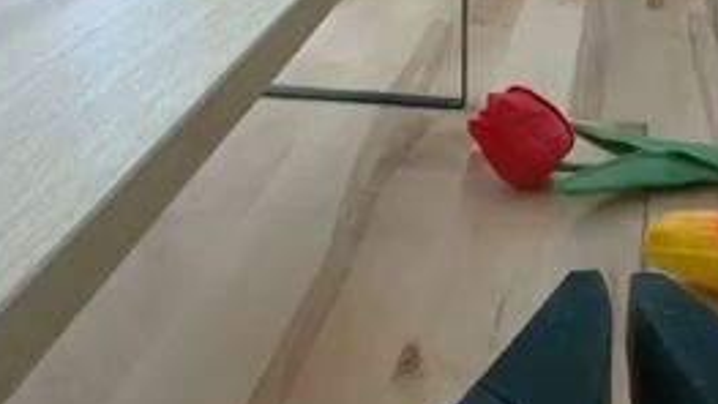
What depth would a depth sensor at the camera report for the surface at 4,309?
12.0 cm
Estimate how far the surface at 536,296 lies from the surface at 4,309 in the physical scene.
24.0 cm
Checking: how far is the surface at 107,233 from the surface at 80,151?
1.9 cm
Which one's nearer, the surface at 6,225 or the surface at 536,296?
The surface at 6,225
